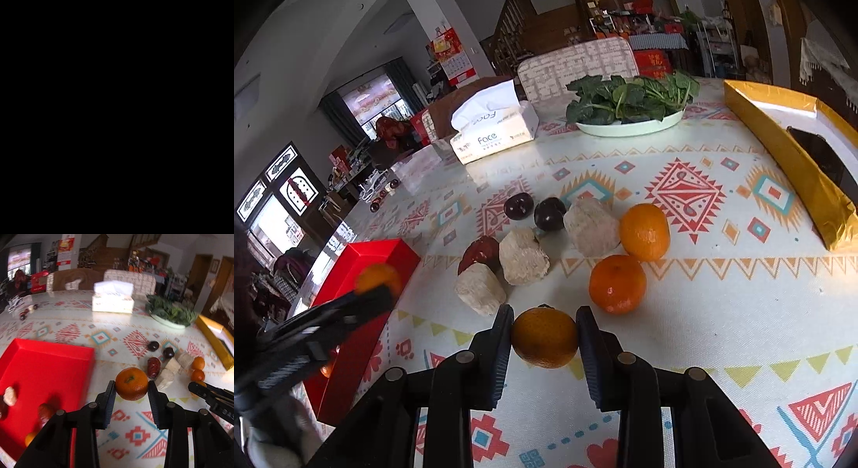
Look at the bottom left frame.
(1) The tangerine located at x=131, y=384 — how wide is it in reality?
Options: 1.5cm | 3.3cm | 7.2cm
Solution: 3.3cm
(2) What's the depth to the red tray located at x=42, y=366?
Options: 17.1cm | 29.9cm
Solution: 17.1cm
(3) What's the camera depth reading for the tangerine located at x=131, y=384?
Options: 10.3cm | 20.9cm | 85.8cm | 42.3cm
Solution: 10.3cm
